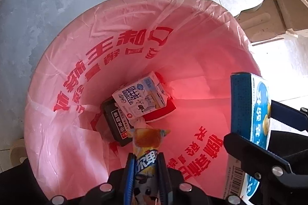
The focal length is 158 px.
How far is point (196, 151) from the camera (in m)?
0.27
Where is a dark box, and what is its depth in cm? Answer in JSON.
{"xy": [116, 123], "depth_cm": 34.4}
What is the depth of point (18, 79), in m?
0.31
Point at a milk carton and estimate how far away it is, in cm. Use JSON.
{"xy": [139, 97], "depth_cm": 29.0}
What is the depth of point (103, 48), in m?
0.16
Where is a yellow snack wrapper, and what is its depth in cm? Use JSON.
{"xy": [144, 185], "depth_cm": 10.1}
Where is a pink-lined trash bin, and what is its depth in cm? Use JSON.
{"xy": [70, 114], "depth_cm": 16.0}
